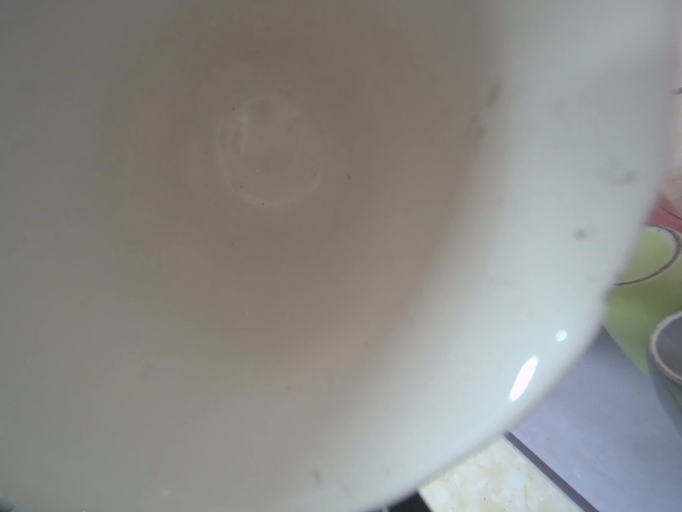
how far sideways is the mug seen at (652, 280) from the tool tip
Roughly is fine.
Right by 23 centimeters.
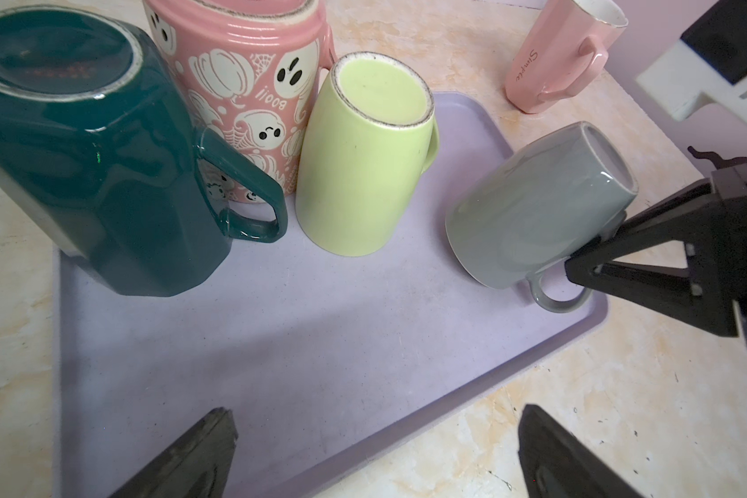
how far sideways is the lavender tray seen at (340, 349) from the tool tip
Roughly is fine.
Left by 2 centimeters.
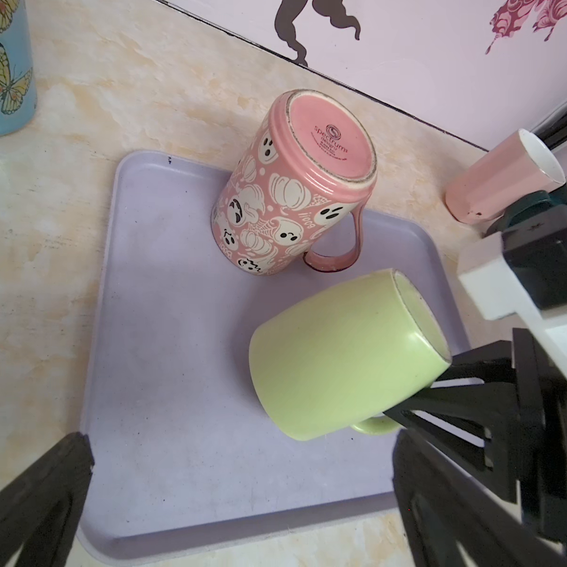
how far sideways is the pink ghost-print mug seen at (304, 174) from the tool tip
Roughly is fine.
Right by 4 centimeters.
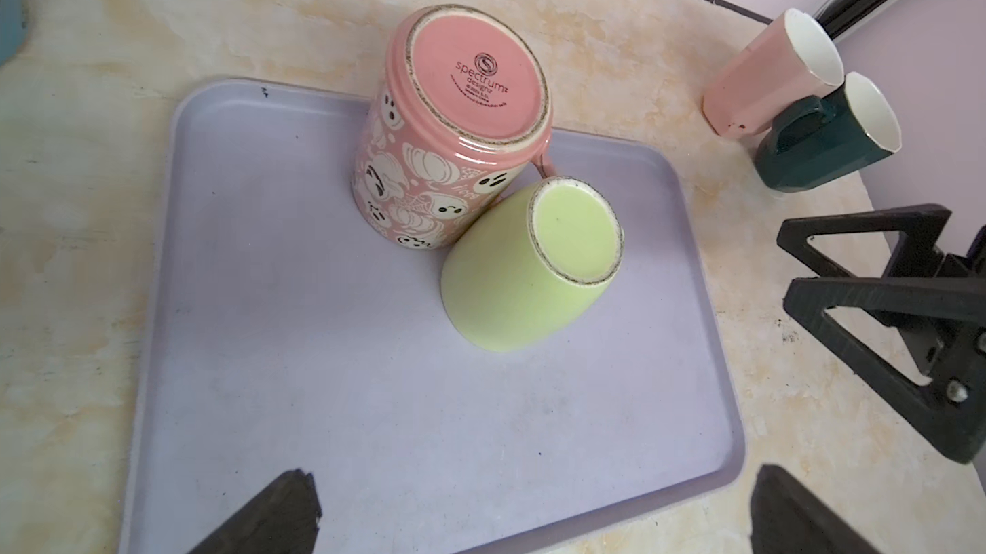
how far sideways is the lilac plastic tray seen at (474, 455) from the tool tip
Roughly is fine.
Left by 3 centimeters.
